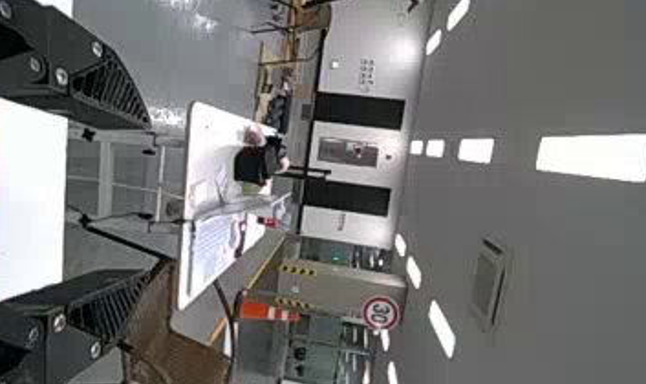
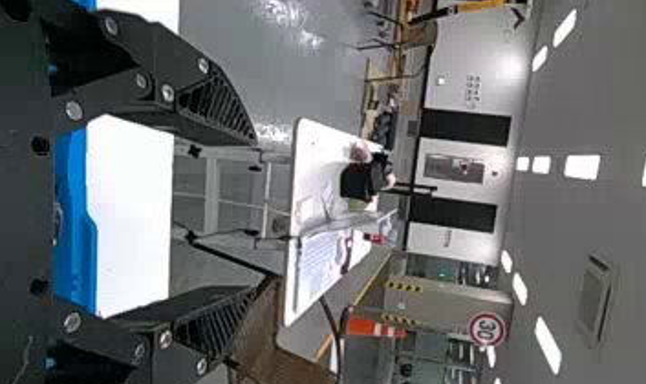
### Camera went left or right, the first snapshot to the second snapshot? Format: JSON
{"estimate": "left"}

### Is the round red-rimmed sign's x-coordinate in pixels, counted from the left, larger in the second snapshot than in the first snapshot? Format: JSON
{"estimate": "yes"}

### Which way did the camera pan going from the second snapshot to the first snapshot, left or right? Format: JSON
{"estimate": "right"}

